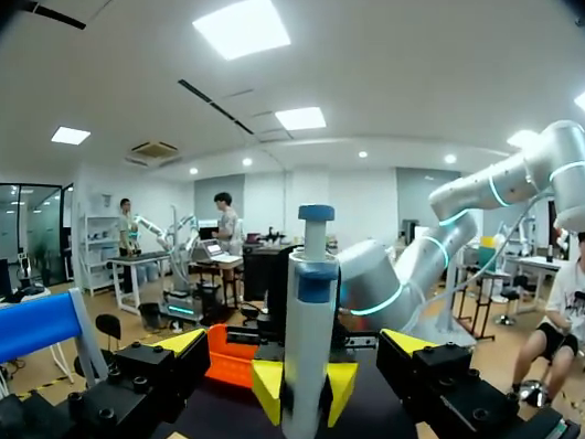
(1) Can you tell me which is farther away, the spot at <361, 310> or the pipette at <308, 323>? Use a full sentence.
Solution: Looking at the spot at <361, 310> and the pipette at <308, 323>, the one further back is the spot at <361, 310>.
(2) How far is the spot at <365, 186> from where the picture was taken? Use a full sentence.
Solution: The camera sees the spot at <365, 186> at a depth of 516.2 cm.
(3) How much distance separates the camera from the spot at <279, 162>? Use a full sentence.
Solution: The spot at <279, 162> is at a depth of 501.2 cm.
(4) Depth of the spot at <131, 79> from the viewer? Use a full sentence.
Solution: The distance from the camera to the spot at <131, 79> is 159.6 cm.
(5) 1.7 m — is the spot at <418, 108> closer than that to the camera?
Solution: nope
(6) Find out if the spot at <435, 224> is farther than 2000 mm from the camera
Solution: yep
